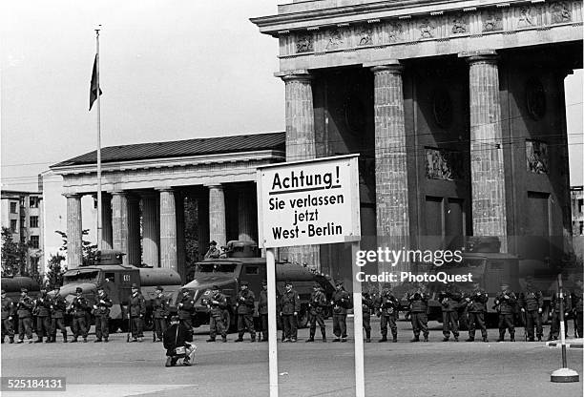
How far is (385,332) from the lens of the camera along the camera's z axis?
33281mm

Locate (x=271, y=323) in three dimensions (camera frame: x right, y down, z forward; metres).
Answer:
(-0.19, 1.13, 11.54)

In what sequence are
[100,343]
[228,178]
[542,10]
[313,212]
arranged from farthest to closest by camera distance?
1. [228,178]
2. [542,10]
3. [100,343]
4. [313,212]

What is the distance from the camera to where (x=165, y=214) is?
7150 centimetres

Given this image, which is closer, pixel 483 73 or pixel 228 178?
pixel 483 73

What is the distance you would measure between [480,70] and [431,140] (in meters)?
5.65

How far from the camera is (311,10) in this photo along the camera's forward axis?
60.5 meters

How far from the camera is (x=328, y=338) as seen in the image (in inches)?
1422

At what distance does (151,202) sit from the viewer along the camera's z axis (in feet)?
252

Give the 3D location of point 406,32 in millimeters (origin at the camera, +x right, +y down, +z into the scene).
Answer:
(5217, -7575, 58406)

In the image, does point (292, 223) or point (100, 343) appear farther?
point (100, 343)

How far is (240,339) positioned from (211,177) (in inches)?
1401

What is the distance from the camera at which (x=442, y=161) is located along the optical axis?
6228 centimetres

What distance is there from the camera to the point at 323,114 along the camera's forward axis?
205ft

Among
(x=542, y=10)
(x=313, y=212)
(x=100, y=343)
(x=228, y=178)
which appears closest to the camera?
(x=313, y=212)

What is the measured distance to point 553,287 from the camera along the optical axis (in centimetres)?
3391

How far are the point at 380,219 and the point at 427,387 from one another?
4022 cm

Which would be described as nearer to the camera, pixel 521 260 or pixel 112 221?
pixel 521 260

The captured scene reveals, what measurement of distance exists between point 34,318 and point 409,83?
2647 cm

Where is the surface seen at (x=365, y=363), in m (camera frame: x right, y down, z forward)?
(1.41, 3.17, 24.61)

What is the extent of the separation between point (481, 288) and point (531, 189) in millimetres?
26574

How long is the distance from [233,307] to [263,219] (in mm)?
27329

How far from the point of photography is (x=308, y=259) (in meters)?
59.7
